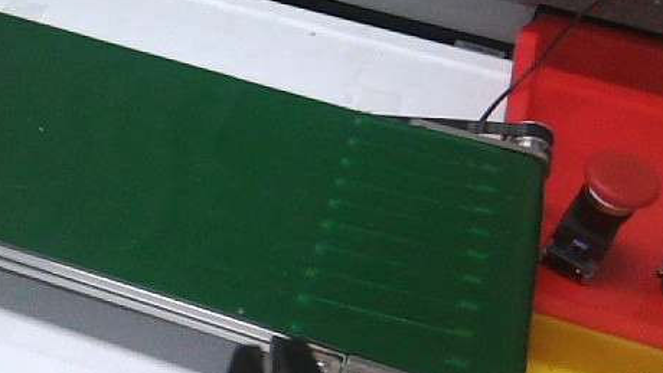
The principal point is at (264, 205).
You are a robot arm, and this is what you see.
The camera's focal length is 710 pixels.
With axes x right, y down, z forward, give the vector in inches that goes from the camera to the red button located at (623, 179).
7.3, -0.5, 14.5
